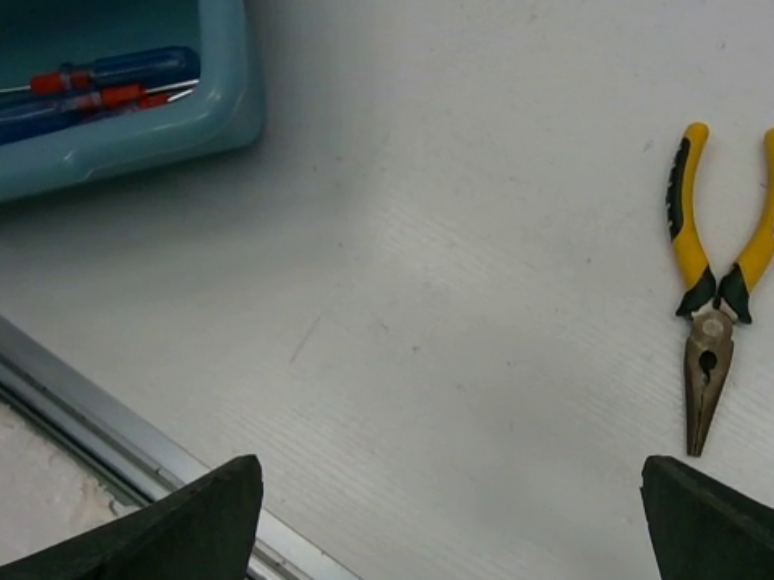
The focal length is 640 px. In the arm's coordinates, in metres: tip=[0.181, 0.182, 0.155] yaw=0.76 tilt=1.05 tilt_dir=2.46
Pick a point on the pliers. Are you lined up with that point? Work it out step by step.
Pliers: pixel (713, 306)
Spot straight below the gripper: (527, 486)
Offset right in the picture ≈ 0.091 m
Offset up in the picture ≈ 0.081 m
Picture right, in the arm's axes = (cos(yaw), sin(yaw)) = (cos(0.76), sin(0.76)) = (0.725, 0.689)
Picture up, in the arm's axes = (-sin(yaw), cos(yaw)) = (-0.689, 0.725)
Move = offset right · picture right + offset up · picture up = 0.091 · (0.725, 0.689) + 0.081 · (-0.689, 0.725) = (0.010, 0.121) m
Goal = tip + move = (0.181, 0.182) + (0.010, 0.121) = (0.191, 0.303) m
Distance to move = √(0.010² + 0.121²) = 0.121 m
Lined up (within 0.02 m)? 0.121 ≥ 0.02, so no
